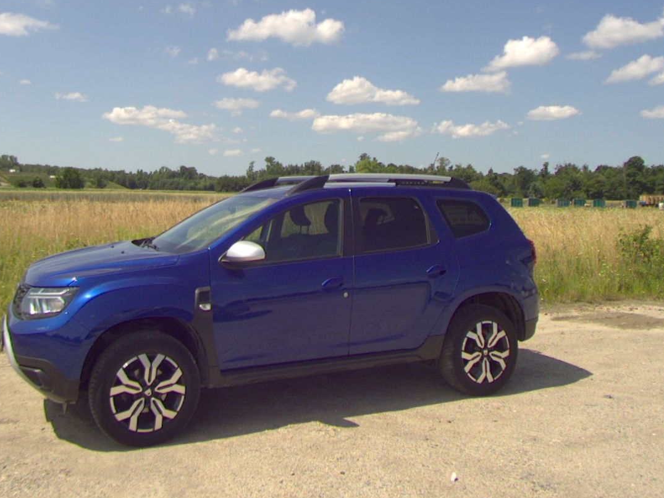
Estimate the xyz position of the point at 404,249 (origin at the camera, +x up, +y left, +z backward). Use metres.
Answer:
(0.01, -0.52, -4.67)

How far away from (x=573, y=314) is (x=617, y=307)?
113cm

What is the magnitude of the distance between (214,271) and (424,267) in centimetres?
163

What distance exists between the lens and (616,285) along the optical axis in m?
10.8

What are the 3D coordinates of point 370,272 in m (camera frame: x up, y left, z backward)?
(-0.16, -0.26, -4.50)

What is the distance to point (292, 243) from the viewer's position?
554 cm

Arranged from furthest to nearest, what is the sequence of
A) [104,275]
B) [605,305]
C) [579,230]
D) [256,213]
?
[579,230] → [605,305] → [256,213] → [104,275]

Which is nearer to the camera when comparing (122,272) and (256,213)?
(122,272)

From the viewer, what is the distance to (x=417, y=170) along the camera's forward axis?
5066mm

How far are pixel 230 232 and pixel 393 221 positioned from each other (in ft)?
8.60

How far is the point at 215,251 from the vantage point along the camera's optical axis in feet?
13.2

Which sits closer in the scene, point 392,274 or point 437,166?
point 392,274

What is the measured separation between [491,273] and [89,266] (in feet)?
9.97

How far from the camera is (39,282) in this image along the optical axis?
368 centimetres

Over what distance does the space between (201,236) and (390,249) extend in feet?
4.64

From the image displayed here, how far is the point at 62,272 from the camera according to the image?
369 cm

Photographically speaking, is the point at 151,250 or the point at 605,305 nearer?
the point at 151,250

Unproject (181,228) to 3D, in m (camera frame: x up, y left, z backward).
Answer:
(0.15, 1.15, -4.56)

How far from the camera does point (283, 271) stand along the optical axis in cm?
420

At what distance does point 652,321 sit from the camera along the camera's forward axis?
28.8ft

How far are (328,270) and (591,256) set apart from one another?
935cm

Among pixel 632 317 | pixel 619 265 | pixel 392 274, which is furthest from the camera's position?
pixel 619 265

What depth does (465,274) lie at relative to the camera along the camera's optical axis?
486 cm
